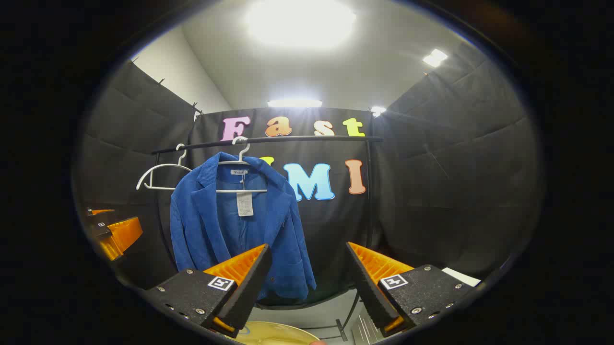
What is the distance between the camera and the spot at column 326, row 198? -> 102.1 cm
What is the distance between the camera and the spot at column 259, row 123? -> 123.0 cm
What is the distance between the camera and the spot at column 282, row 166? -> 110.5 cm
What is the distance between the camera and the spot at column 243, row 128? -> 120.0 cm
